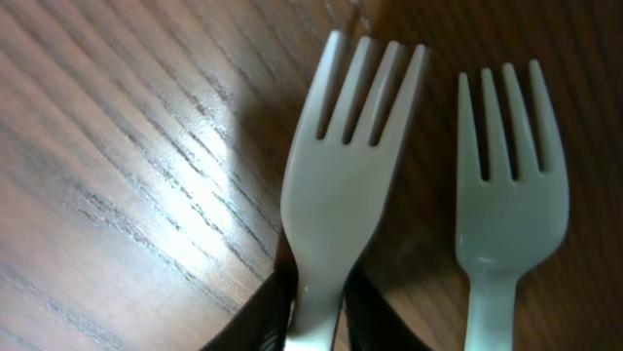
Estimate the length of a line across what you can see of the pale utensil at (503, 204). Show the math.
Physical span ~ 2.6 cm
Opposite edges: (456, 204), (568, 206)
Span in the image = sqrt((568 - 456)**2 + (206 - 204)**2) = 112 px
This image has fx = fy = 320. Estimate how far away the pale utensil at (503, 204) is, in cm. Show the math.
Distance = focal length * physical span / span in the image = 320 * 2.6 / 112 = 7.4 cm
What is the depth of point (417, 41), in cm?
6.8
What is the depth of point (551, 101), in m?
0.07
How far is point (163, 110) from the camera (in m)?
0.07
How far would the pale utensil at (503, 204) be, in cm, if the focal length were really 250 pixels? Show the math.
Distance = focal length * physical span / span in the image = 250 * 2.6 / 112 = 5.8 cm
